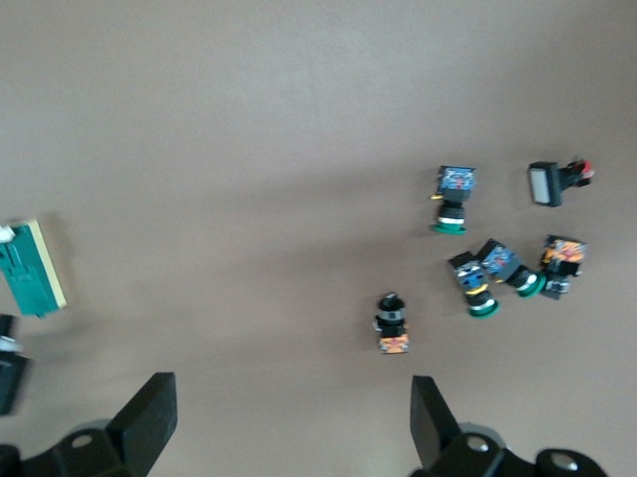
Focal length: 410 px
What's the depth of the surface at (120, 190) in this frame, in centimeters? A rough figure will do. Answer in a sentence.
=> The surface at (120, 190) has a depth from the camera of 50 centimeters.
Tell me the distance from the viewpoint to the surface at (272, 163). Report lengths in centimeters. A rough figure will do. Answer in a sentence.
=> The surface at (272, 163) appears at a camera distance of 48 centimeters.
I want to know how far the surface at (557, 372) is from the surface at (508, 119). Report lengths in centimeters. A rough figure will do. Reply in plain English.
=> Straight-line distance, the surface at (557, 372) to the surface at (508, 119): 35 centimeters.
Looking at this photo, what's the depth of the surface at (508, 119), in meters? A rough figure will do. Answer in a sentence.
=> The distance between the lens and the surface at (508, 119) is 0.46 meters.
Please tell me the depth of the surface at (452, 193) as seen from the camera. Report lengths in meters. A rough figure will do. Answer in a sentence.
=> The surface at (452, 193) has a depth from the camera of 0.46 meters.
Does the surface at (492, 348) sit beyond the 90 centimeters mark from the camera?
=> No.
